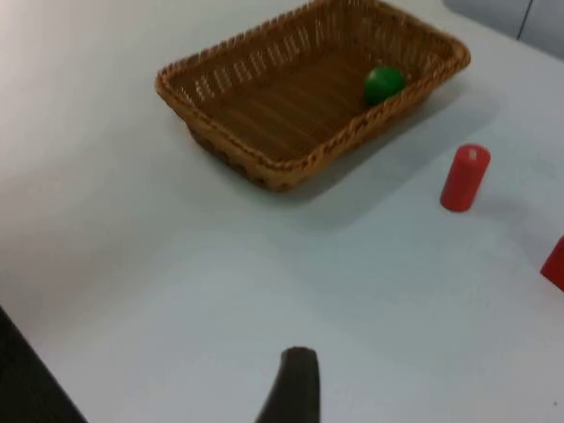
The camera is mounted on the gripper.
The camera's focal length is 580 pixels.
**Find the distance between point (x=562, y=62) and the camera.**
Approximately 72.7 cm.

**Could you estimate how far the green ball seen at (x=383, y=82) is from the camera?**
Approximately 60.1 cm.

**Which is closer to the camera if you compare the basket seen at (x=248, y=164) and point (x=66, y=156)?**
The basket seen at (x=248, y=164).

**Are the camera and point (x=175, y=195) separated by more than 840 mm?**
No.

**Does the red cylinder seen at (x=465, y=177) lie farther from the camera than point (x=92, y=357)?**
Yes.

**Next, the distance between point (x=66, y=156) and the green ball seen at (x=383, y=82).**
Approximately 32.8 cm.

